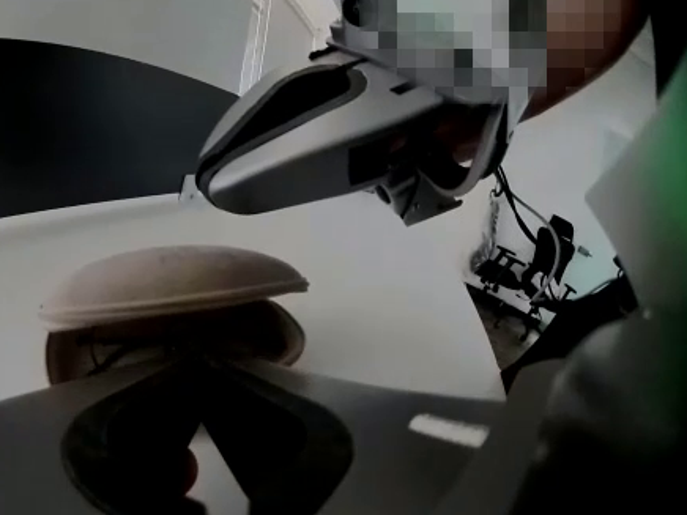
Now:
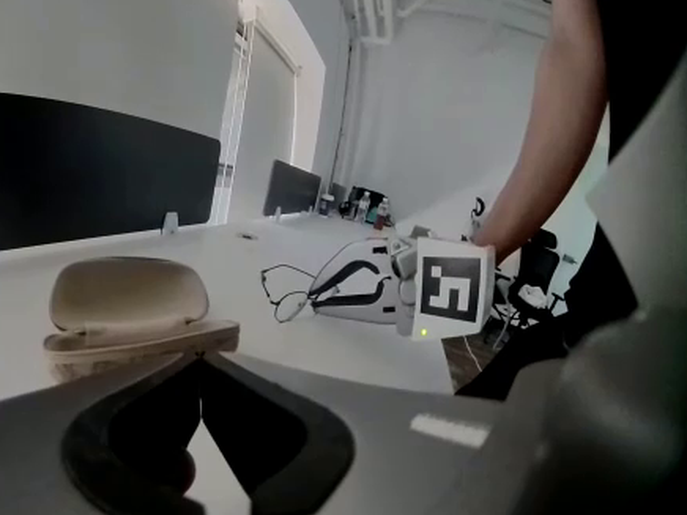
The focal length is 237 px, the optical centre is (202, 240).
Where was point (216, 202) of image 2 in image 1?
hidden
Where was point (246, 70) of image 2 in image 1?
[264, 30]
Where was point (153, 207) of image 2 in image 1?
[169, 169]
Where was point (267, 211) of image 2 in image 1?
hidden
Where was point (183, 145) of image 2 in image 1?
[200, 100]
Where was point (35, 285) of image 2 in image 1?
[38, 257]
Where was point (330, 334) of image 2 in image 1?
[374, 310]
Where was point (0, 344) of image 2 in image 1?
out of view
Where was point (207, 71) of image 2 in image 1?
[222, 27]
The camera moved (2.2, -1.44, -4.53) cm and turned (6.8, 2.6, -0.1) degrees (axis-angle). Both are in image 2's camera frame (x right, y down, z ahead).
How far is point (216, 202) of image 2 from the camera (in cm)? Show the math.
Same point in image 1: hidden, so can't triangulate
Estimated depth ~ 111.3 cm
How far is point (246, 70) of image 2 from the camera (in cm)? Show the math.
Same point in image 1: (264, 30)
Lens distortion: too large to triangulate
Estimated depth ~ 96.9 cm
